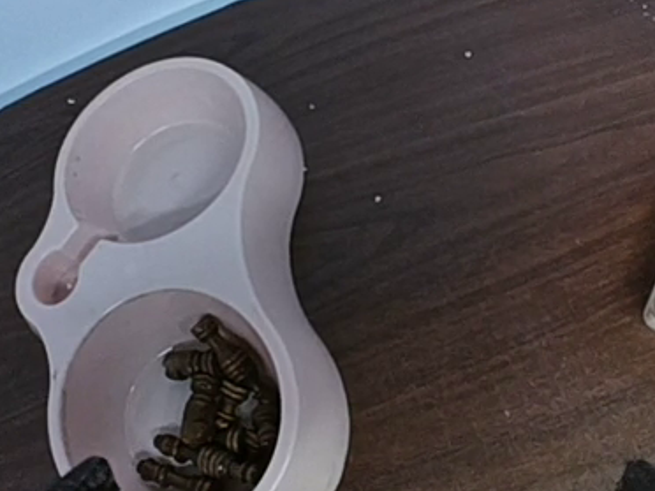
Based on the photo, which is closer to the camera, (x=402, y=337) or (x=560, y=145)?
(x=402, y=337)

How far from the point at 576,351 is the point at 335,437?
0.132 meters

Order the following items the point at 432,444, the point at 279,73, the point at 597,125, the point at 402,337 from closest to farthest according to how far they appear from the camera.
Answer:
the point at 432,444
the point at 402,337
the point at 597,125
the point at 279,73

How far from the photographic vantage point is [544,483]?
10.48 inches

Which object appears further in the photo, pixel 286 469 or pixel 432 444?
pixel 432 444

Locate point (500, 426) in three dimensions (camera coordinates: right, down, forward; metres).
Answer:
(0.086, 0.093, 0.283)

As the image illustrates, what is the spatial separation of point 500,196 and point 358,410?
14.6cm

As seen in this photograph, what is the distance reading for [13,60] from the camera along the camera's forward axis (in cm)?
46.2

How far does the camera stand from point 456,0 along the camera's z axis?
0.399 metres

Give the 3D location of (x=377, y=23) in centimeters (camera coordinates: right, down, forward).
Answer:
(3.5, -15.9, 40.4)

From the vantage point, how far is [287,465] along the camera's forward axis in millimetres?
249

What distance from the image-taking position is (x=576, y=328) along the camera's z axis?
11.52 inches

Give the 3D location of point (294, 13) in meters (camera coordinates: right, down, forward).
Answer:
(-0.026, -0.176, 0.426)

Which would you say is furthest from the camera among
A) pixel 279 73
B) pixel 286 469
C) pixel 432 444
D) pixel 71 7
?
pixel 71 7

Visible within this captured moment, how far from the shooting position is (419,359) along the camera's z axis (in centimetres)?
30.6

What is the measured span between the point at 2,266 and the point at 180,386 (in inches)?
7.10

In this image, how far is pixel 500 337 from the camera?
30.1 centimetres

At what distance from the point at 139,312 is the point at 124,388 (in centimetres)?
5.0

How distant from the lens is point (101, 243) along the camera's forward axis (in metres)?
0.315

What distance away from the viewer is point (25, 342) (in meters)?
0.361

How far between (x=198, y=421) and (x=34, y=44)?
0.365m

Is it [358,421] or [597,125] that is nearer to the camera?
[358,421]

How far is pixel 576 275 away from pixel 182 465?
0.238 metres
